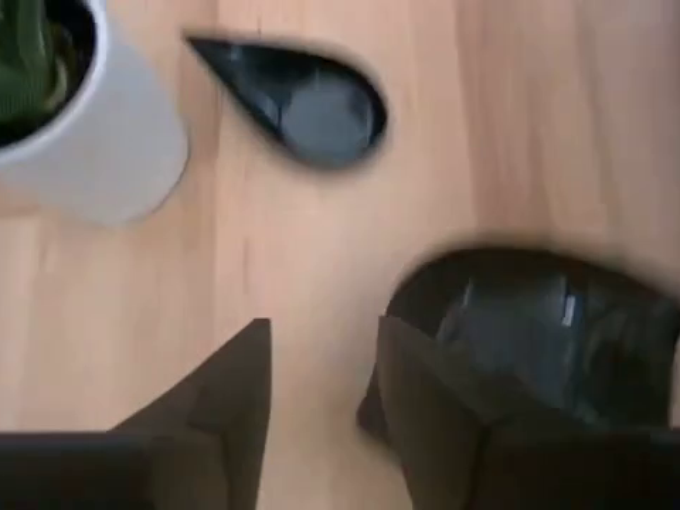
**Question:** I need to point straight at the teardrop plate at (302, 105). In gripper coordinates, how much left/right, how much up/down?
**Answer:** 0.4 cm to the left; 4.8 cm up

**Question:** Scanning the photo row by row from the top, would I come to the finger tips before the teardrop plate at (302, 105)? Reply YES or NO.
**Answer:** NO

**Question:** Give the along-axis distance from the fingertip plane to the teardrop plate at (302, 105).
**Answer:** roughly 11.5 cm

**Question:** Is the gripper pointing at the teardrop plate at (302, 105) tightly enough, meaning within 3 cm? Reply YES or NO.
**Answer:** NO

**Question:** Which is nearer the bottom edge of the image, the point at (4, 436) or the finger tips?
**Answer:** the point at (4, 436)

